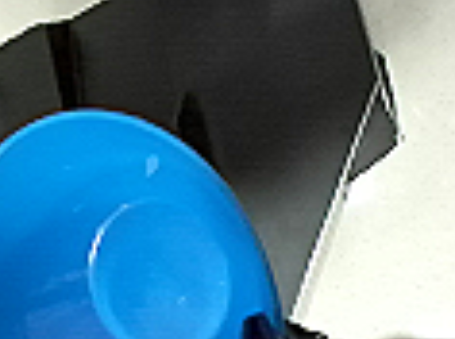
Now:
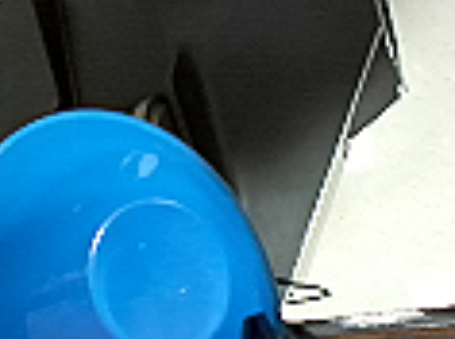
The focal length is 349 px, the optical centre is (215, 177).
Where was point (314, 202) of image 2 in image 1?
[314, 241]
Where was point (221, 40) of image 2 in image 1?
[227, 84]
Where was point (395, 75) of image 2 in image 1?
[391, 125]
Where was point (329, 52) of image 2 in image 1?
[329, 100]
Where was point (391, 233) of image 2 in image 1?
[391, 275]
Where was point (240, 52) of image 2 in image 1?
[245, 96]
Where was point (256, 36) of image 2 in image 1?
[260, 82]
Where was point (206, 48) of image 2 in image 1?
[212, 91]
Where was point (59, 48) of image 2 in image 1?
[72, 84]
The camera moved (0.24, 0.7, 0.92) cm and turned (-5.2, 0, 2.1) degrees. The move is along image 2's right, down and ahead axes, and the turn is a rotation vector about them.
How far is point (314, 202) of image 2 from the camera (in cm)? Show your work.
Match in image 1: (314, 241)
Lens distortion: small
Corrected for the turn = (314, 241) rotated by (5.2, 0, -2.1) degrees = (314, 205)
Parallax in y = 205 - 202 = 3 px, too small to triangulate
Estimated depth: about 38.7 cm
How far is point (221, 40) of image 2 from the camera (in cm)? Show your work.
Match in image 1: (227, 84)
Lens distortion: small
Corrected for the turn = (227, 84) rotated by (5.2, 0, -2.1) degrees = (223, 49)
Parallax in y = 49 - 40 = 9 px, too small to triangulate
Estimated depth: about 40.5 cm
